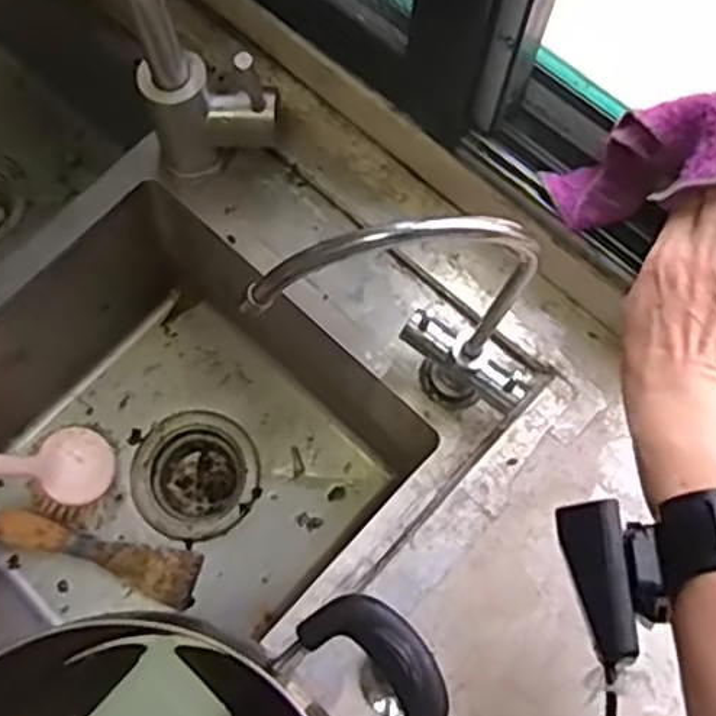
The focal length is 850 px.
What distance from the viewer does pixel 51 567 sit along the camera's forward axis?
699mm

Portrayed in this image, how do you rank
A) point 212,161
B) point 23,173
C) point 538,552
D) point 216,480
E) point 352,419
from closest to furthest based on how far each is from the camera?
point 538,552
point 212,161
point 352,419
point 216,480
point 23,173

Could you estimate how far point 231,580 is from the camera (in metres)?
0.71

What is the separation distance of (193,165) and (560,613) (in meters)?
0.39

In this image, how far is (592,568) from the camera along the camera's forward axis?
1.308 ft

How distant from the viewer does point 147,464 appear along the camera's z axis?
0.74m

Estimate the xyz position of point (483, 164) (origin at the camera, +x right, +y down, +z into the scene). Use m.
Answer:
(0.083, -0.129, 0.562)

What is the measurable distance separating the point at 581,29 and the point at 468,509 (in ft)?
1.72

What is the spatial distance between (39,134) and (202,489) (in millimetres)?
430

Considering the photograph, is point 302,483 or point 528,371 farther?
point 302,483

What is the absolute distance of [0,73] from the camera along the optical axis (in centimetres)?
89.5

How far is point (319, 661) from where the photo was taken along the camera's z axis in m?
0.52

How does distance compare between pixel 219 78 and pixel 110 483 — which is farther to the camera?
pixel 110 483

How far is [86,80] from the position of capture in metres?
0.90

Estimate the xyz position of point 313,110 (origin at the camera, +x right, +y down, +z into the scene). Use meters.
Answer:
(-0.034, -0.191, 0.643)

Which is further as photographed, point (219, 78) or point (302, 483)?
point (302, 483)

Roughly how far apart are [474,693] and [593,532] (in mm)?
171

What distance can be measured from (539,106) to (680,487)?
0.933 ft

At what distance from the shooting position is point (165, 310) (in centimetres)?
77.5

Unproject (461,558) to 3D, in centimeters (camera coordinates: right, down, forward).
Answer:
(6.4, 12.5, 54.0)

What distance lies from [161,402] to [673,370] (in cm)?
46.9

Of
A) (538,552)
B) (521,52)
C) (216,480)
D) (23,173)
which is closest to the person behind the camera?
(521,52)

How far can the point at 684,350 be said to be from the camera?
42.3 cm
